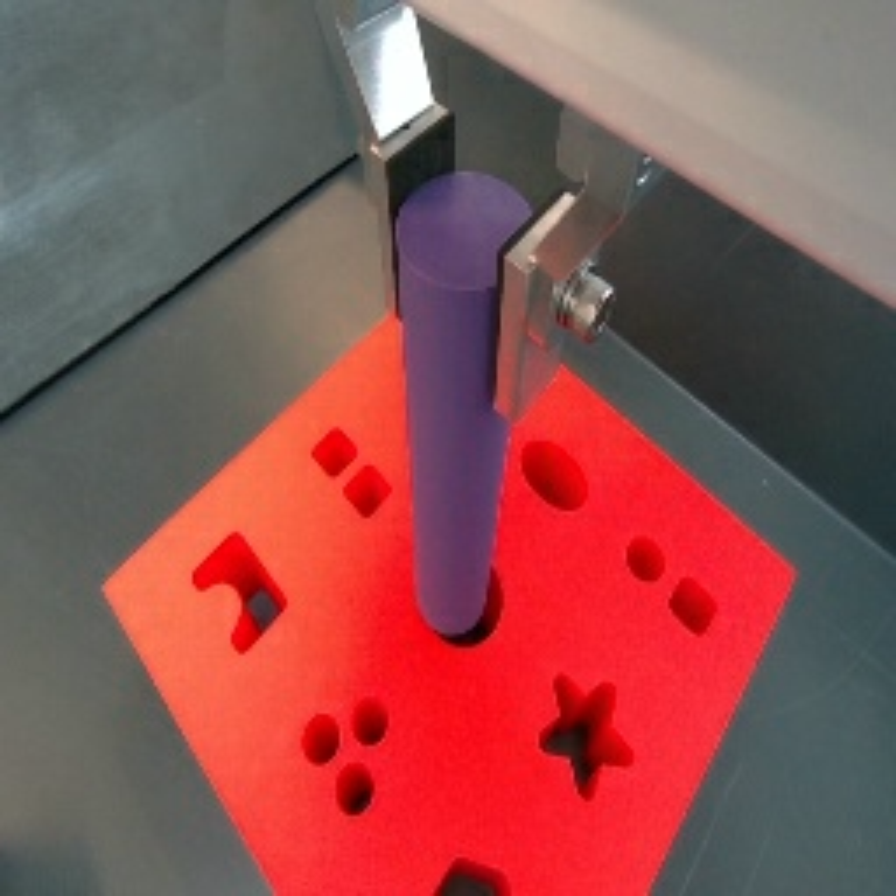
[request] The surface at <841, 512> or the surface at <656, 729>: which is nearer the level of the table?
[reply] The surface at <841, 512> is lower.
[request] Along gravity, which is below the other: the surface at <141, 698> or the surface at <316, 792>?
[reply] It's the surface at <141, 698>.
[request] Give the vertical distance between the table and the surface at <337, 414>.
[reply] It's 1.7 in up.
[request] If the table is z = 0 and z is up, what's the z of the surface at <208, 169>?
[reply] It's 1.1 in up.
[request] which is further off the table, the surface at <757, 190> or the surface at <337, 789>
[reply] It's the surface at <757, 190>.
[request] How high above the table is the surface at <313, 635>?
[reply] Its height is 1.9 in.
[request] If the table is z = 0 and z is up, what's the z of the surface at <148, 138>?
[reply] Its height is 1.8 in.
